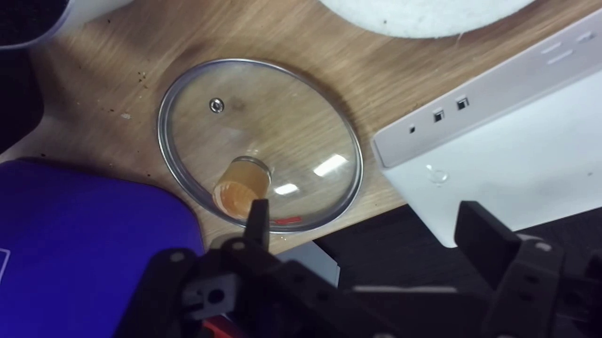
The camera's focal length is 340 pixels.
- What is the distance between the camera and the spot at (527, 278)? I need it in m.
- Its depth is about 0.092 m.
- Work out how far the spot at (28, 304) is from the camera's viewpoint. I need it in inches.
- It's roughly 8.7 in from the lens.
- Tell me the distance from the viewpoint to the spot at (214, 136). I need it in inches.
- About 11.1 in.
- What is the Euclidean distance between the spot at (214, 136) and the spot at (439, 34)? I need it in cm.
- Roughly 18.8 cm in a straight line.
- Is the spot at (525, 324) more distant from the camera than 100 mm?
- No.
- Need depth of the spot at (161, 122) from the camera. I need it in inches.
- I'd say 10.9 in.
